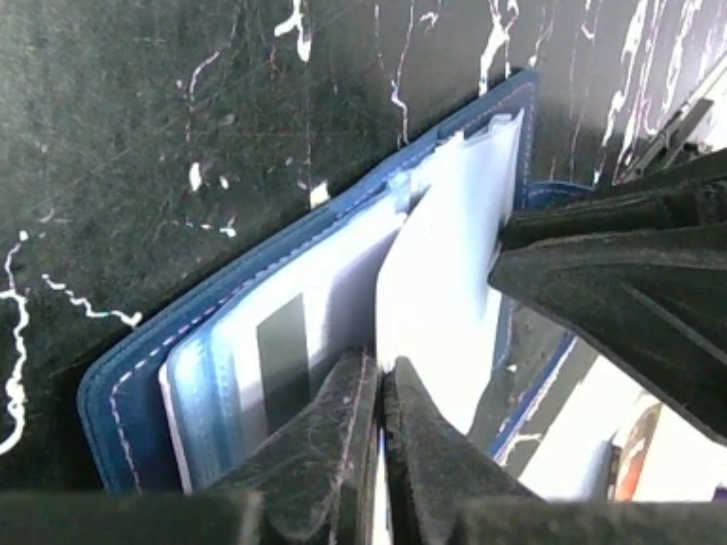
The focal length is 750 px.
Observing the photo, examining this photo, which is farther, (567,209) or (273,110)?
(567,209)

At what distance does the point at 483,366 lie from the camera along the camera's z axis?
0.238 meters

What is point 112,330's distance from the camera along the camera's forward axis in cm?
10.5

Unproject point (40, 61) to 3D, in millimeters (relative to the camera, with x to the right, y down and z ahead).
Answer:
(-36, -23, 83)

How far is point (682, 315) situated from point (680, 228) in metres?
0.024

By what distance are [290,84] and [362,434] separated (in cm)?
5.7

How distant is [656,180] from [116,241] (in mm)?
147

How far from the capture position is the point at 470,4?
0.167m

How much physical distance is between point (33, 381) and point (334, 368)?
0.187 feet

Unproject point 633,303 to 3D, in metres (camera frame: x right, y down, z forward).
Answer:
(0.070, 0.008, 0.191)

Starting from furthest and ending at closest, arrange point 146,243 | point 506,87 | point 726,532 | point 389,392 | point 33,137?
point 506,87, point 389,392, point 146,243, point 33,137, point 726,532

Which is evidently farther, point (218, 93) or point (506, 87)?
point (506, 87)

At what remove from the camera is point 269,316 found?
0.128 meters

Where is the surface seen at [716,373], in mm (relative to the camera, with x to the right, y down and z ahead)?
(93, 27, 192)

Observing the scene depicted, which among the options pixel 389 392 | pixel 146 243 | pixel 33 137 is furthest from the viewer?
pixel 389 392

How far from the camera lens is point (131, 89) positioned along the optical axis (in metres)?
0.095

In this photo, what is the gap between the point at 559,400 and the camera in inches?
15.67

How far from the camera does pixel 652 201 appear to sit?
19.2 cm

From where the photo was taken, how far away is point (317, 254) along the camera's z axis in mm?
136

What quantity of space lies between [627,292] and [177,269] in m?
0.121

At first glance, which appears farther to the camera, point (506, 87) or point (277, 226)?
point (506, 87)

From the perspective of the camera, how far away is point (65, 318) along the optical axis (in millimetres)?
97

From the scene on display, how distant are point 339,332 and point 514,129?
88 millimetres
